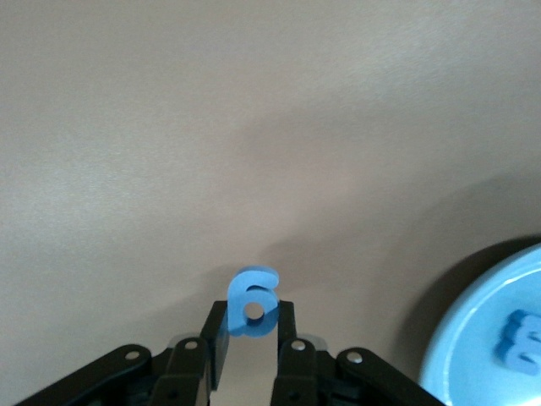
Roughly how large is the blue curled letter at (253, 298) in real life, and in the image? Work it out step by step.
True span ≈ 3.3 cm
Edges: (253, 266), (253, 337)
Span in the image = 337 - 266 = 71 px
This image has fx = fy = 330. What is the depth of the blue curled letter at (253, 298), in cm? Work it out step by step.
Distance = focal length * true span / span in the image = 330 * 3.3 / 71 = 15.3 cm
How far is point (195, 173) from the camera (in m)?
0.187
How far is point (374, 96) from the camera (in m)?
0.182
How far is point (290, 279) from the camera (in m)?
0.199
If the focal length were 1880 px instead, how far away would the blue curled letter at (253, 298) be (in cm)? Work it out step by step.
Distance = focal length * true span / span in the image = 1880 * 3.3 / 71 = 87.4 cm
